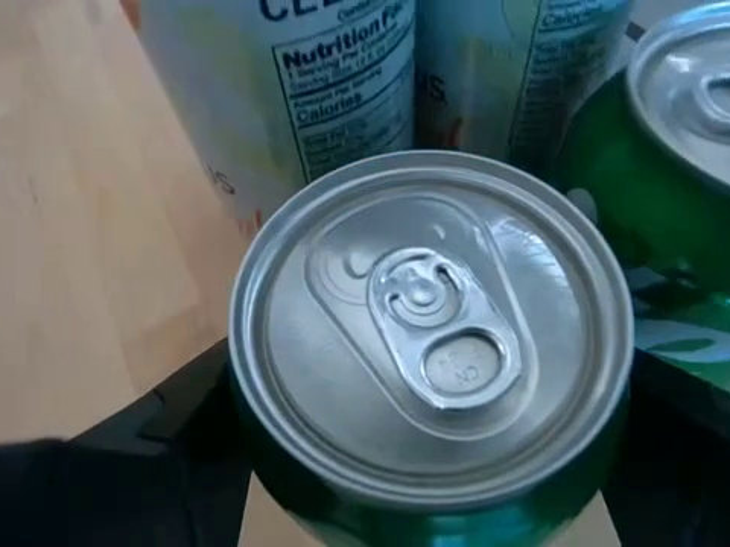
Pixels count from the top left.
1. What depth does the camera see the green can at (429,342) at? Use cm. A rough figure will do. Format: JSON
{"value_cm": 7}
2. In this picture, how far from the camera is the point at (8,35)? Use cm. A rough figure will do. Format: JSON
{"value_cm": 44}
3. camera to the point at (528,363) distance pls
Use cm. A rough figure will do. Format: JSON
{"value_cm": 7}
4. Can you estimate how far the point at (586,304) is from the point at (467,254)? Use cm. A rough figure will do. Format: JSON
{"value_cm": 2}
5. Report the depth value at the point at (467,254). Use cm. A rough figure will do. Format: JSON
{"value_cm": 8}
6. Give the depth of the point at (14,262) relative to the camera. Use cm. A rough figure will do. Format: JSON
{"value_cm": 30}
